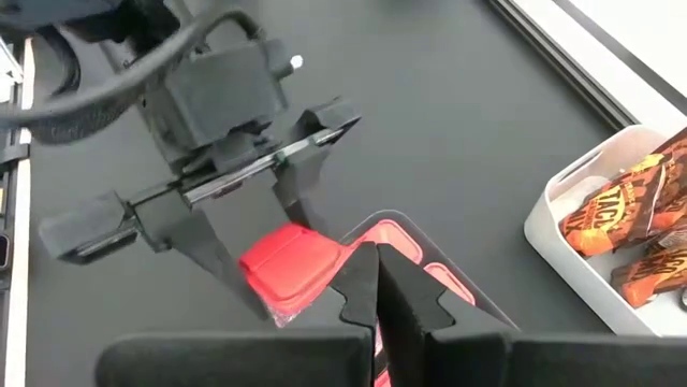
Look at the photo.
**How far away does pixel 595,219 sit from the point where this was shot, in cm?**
around 29.2 centimeters

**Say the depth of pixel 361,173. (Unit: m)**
around 0.422 meters

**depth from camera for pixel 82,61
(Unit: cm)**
around 56.2 centimeters

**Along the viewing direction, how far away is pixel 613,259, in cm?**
around 33.8 centimeters

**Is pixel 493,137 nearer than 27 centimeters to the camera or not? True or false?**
false

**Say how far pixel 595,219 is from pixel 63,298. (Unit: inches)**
around 21.3 inches

